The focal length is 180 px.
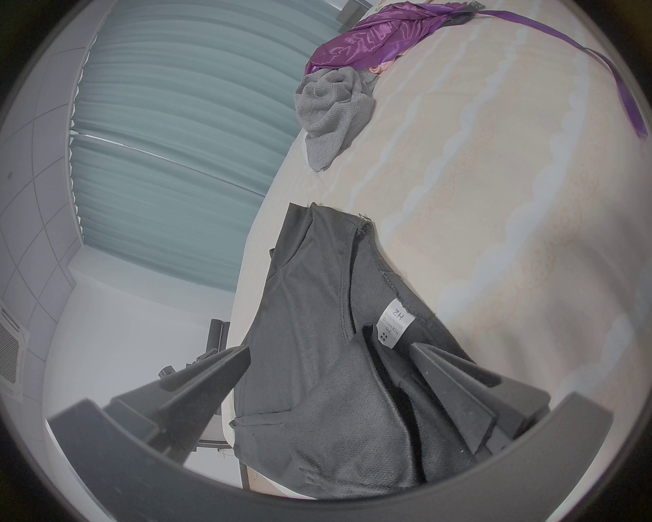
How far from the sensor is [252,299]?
1.670 feet

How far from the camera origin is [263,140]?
1.195 metres

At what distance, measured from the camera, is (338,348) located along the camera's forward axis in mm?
145

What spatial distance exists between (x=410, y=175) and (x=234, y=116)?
1.556 m

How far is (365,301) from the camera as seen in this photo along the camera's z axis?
0.136 meters

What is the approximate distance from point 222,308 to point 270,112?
2428mm

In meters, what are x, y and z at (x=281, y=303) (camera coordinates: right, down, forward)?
(-0.073, 0.070, 0.278)

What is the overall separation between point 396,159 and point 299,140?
2.691 feet

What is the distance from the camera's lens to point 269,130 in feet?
3.775

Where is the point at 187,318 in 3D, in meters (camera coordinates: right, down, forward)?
(-1.827, 0.767, 1.897)

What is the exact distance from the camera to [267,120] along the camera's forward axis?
3.590ft

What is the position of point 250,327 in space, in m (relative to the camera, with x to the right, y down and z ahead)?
(-0.198, 0.174, 0.426)

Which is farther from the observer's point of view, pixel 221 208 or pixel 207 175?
pixel 221 208

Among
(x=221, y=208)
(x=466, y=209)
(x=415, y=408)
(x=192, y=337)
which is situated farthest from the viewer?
(x=192, y=337)

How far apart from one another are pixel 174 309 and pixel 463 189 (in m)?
2.815

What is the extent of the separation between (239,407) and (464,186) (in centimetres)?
60.7

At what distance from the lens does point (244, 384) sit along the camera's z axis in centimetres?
36.4

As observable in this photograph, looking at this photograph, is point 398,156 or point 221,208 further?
point 221,208

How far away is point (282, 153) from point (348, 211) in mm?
1429

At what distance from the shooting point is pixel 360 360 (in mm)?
100

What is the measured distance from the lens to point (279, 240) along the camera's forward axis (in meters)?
0.318

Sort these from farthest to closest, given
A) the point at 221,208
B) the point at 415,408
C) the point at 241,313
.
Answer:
the point at 221,208 > the point at 241,313 > the point at 415,408

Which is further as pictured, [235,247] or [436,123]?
[235,247]
